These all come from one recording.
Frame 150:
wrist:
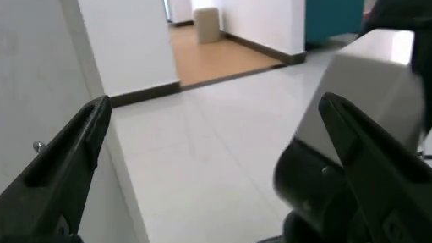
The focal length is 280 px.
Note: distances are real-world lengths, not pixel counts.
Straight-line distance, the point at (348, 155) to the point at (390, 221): 3 cm.
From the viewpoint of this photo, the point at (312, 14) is 209 cm away.
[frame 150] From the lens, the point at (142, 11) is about 152 cm away.
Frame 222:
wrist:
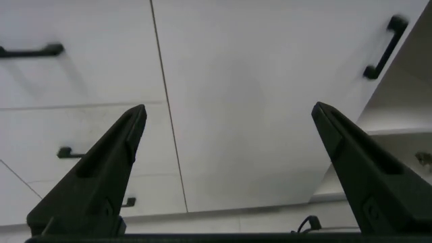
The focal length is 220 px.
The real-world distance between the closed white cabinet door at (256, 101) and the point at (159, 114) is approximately 18 cm.
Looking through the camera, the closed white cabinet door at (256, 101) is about 41 cm away.
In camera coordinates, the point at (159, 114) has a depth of 42 cm.
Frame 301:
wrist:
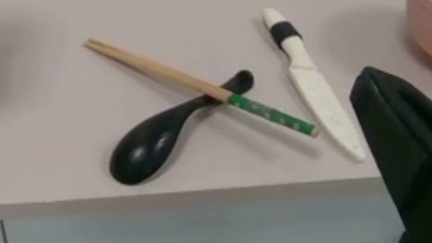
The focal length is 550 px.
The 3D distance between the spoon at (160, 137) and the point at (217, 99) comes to 7 cm.
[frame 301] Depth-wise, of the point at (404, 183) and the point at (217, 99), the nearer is the point at (404, 183).
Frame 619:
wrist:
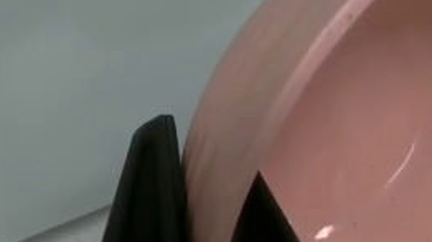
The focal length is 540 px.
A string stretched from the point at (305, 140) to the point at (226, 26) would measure 31 cm.
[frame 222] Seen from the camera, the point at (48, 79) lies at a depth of 36 cm.
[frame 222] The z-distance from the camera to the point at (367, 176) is 8 cm.
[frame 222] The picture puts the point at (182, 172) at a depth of 54 cm.
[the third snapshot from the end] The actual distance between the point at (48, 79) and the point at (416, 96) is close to 89 cm.
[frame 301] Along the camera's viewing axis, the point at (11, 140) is 41 cm out.
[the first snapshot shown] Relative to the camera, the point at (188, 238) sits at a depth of 84 cm.
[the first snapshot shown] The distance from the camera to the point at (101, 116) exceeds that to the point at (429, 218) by 4 cm.
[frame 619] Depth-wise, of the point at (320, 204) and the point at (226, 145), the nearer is the point at (226, 145).
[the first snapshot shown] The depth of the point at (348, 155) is 11 cm.
